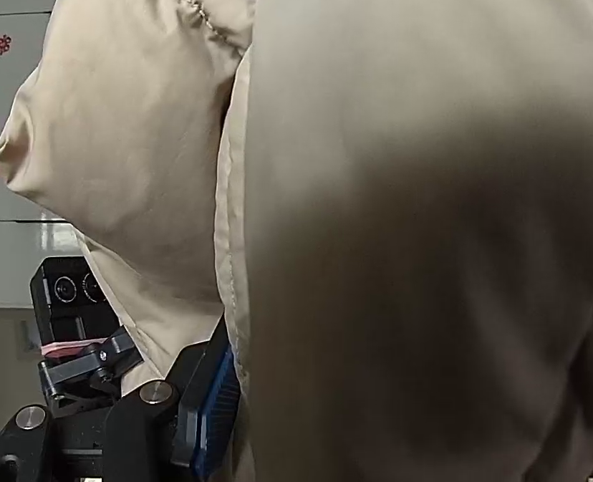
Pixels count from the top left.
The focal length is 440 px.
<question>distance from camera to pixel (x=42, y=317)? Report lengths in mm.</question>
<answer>The camera is 244 millimeters from pixel (x=42, y=317).</answer>
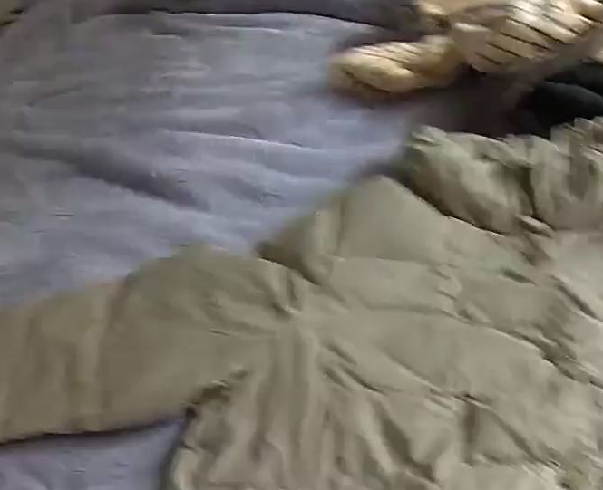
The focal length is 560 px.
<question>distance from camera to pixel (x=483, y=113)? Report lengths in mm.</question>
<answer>The camera is 547 millimeters from pixel (x=483, y=113).</answer>
